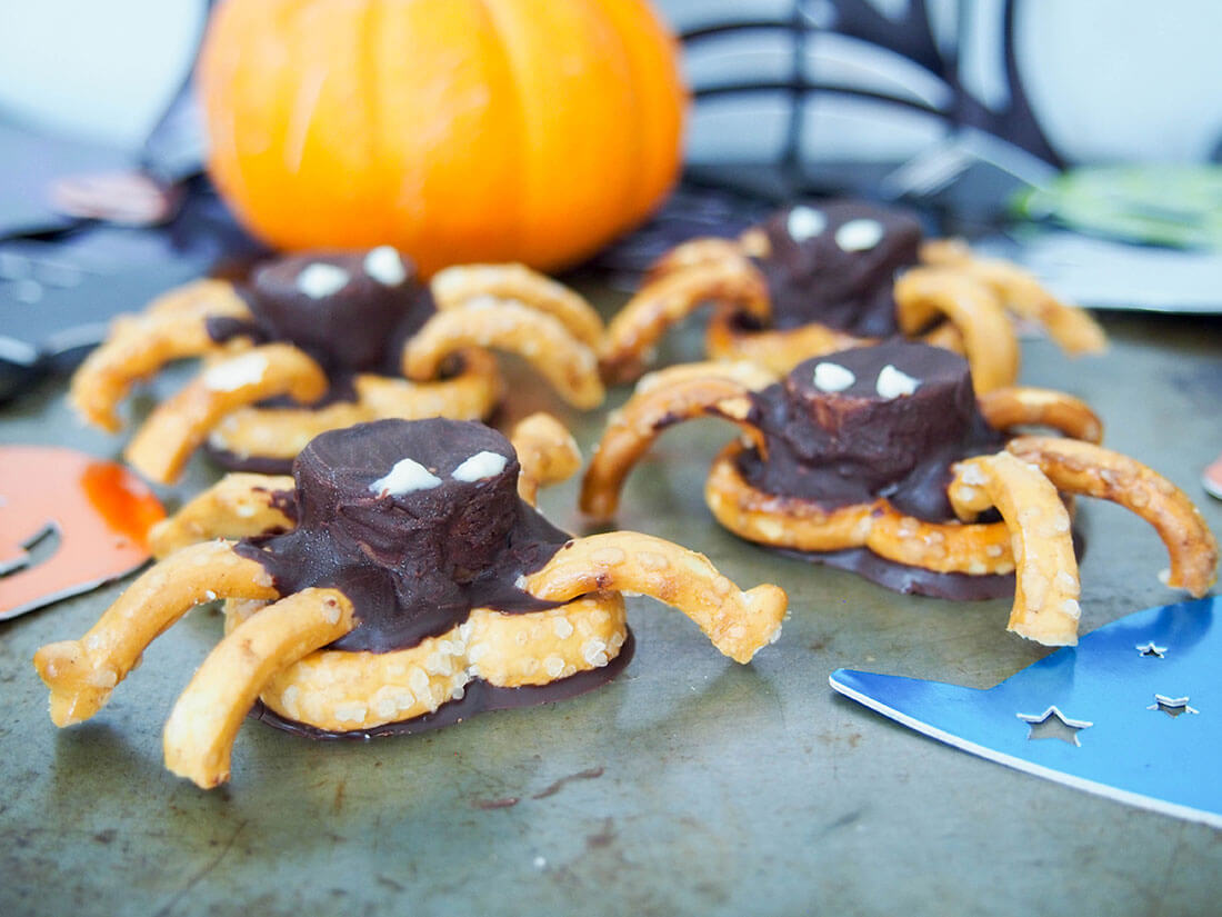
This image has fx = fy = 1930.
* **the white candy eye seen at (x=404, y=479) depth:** 213 millimeters.
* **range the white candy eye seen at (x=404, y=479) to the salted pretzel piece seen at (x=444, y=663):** 21 millimeters.
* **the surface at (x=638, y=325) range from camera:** 300 millimeters.
